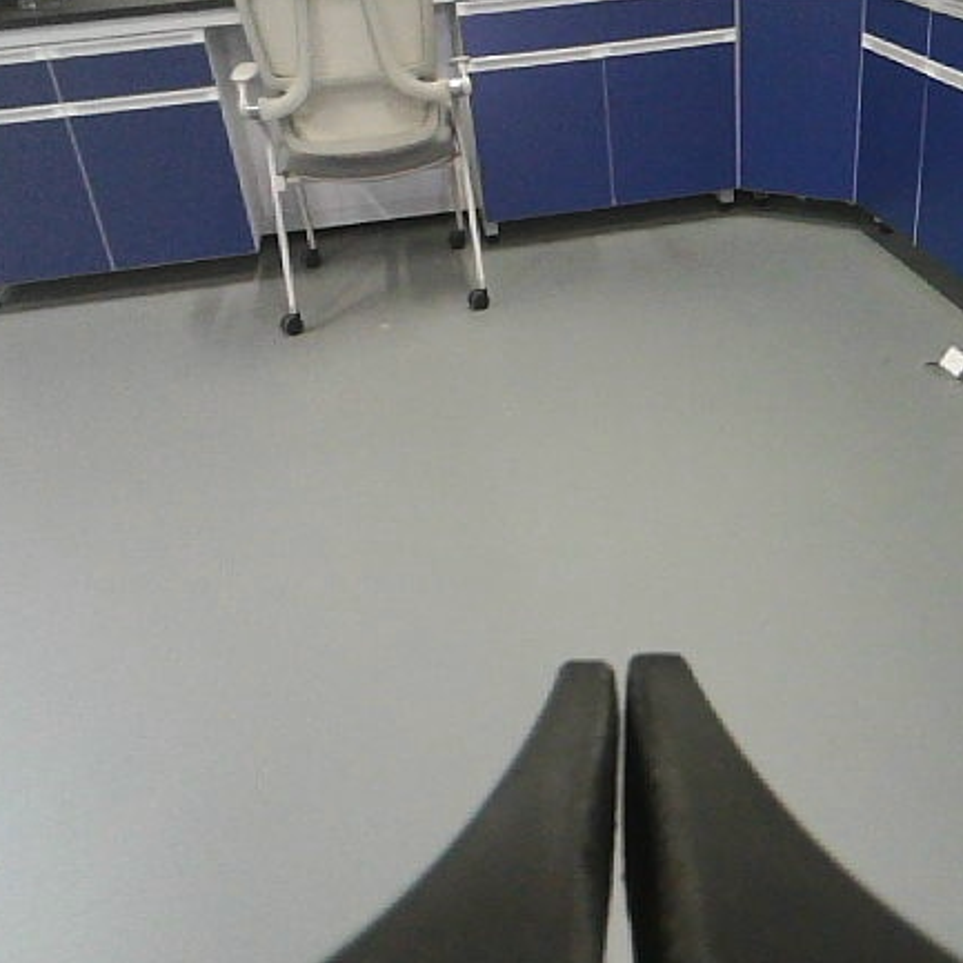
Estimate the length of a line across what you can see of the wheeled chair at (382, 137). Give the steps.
Actual span ~ 48.9 cm
Endpoints: (267, 154), (467, 126)
Apparent span = sqrt((467 - 267)**2 + (154 - 126)**2) = 202 px
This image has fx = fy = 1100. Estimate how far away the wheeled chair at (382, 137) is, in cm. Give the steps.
Distance = focal length * actual span / apparent span = 1100 * 48.9 / 202 = 266.3 cm
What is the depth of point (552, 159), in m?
3.10
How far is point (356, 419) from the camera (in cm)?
228.6
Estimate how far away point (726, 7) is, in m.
3.00
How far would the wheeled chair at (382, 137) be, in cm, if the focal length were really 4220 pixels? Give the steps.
Distance = focal length * actual span / apparent span = 4220 * 48.9 / 202 = 1021.6 cm
